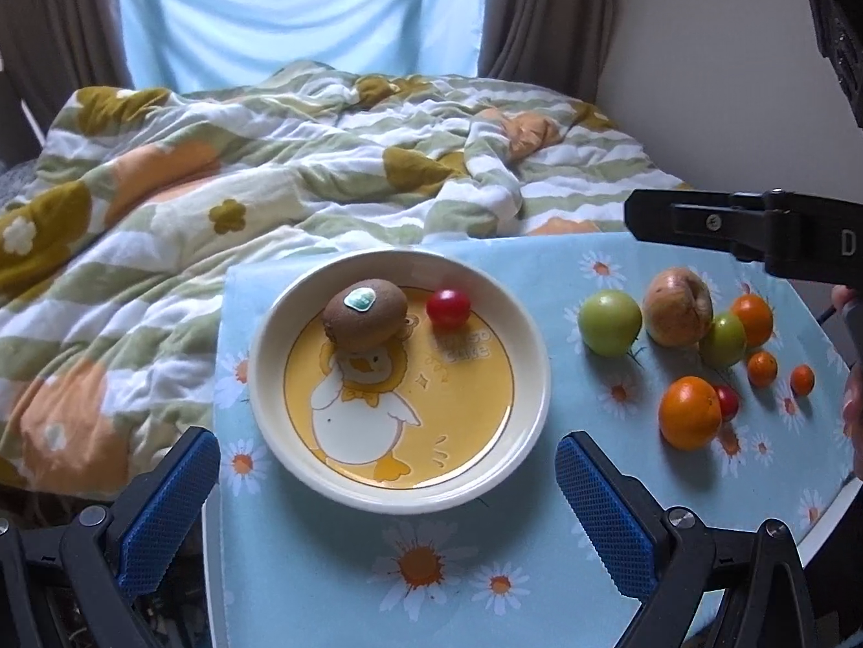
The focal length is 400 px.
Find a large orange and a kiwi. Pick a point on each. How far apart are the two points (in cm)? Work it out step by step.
Large orange: pixel (689, 407), depth: about 22.5 cm
Kiwi: pixel (365, 314), depth: about 26.8 cm
Difference across the image: about 24.3 cm
Depth difference = 26.8 - 22.5 = 4.3 cm
Straight-line distance = sqrt(difference across the image^2 + depth difference^2) = sqrt(24.3^2 + 4.3^2) = 24.7 cm
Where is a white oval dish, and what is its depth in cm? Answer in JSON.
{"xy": [408, 267], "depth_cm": 31.8}
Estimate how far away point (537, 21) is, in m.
1.048
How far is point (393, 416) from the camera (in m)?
0.261
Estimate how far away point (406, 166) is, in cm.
70.7
